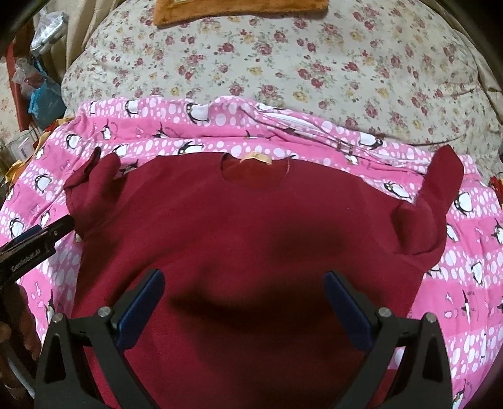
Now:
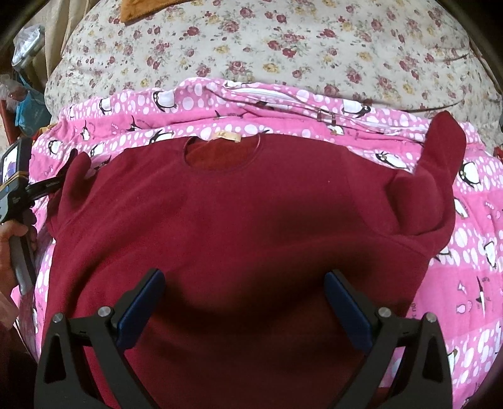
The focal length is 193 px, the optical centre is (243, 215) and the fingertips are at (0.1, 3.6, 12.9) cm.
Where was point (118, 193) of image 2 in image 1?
[152, 199]
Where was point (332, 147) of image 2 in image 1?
[349, 176]
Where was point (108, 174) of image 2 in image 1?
[141, 179]
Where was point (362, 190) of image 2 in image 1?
[371, 216]
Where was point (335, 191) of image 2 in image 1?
[348, 215]
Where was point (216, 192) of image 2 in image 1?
[247, 208]
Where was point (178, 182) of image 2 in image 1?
[213, 195]
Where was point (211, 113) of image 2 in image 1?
[242, 132]
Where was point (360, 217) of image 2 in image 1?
[368, 238]
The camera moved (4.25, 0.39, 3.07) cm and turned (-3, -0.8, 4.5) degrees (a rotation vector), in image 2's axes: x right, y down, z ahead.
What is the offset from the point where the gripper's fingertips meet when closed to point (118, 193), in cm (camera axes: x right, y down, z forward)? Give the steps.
Same point in image 1: (152, 199)
Lens distortion: too large to triangulate
Depth by eye: about 19.6 cm
Right of the camera: about -15.0 cm
Down from the camera: about -2.6 cm
From the fingertips = (right, down, depth) - fingertips = (-15.0, -2.6, 19.6) - (0.1, 3.6, 12.9) = (-15.1, -6.2, 6.7) cm
Between the fingers? no
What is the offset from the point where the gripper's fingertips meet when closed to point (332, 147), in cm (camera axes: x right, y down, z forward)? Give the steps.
Same point in image 1: (349, 176)
Lens distortion: too large to triangulate
Depth by eye: about 20.8 cm
Right of the camera: about 10.9 cm
Down from the camera: about -8.3 cm
From the fingertips = (right, down, depth) - fingertips = (10.9, -8.3, 20.8) - (0.1, 3.6, 12.9) = (10.8, -11.9, 7.9) cm
Between the fingers? no
